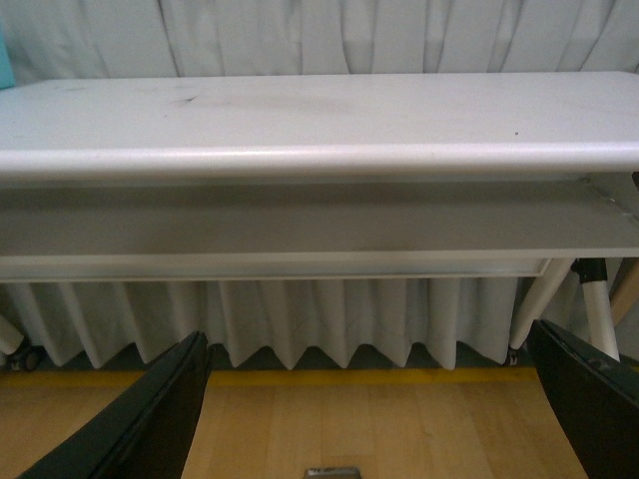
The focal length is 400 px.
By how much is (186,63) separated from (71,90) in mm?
181

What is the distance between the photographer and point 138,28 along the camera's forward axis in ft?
1.998

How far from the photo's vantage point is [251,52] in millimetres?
634

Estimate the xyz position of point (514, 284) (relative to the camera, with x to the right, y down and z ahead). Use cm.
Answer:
(43.1, 9.0, 87.6)

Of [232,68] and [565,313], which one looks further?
[565,313]

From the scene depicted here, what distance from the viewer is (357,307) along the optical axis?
2.975 feet

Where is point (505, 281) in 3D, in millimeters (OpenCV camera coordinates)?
(415, 84, 884)

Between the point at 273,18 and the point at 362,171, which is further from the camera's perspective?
the point at 273,18

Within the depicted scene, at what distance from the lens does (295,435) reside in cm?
85.5

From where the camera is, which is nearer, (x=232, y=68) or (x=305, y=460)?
(x=232, y=68)

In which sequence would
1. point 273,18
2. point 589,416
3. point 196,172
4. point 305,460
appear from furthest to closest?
point 305,460, point 273,18, point 196,172, point 589,416

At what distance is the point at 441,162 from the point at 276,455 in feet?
2.412

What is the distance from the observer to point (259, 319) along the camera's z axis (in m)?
0.903

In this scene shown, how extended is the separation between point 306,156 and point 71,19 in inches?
20.98

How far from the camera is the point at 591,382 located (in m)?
0.078

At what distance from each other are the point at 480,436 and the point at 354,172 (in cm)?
75.5

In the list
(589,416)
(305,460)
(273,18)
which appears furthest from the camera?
(305,460)

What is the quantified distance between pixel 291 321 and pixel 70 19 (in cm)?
67.2

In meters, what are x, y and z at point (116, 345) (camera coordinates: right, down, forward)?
(-0.472, 0.236, 0.915)

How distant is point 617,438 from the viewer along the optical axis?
0.239ft

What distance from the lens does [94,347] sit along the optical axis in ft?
2.897

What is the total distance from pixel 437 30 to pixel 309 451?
0.821 m

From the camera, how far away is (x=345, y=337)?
905 mm
